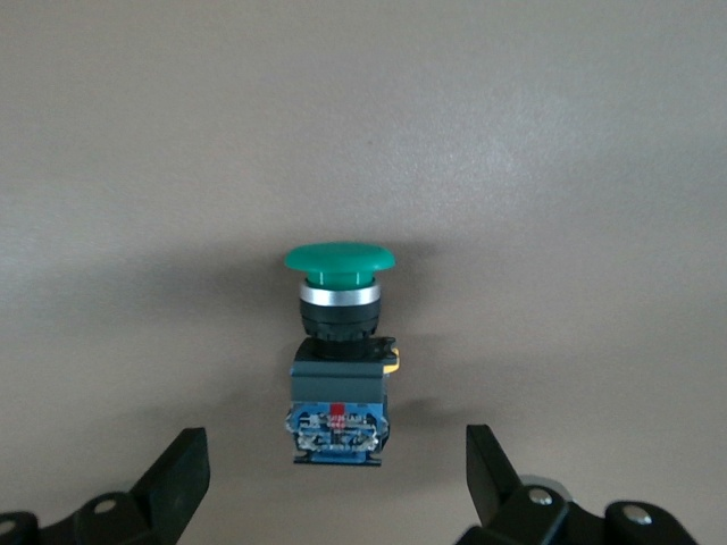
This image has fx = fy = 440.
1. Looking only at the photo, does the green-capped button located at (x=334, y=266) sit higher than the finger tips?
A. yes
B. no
A. yes
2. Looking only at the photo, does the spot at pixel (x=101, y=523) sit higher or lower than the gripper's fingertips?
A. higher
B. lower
B. lower
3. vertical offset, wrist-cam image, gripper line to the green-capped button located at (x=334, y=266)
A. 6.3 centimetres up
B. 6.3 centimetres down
A. 6.3 centimetres up
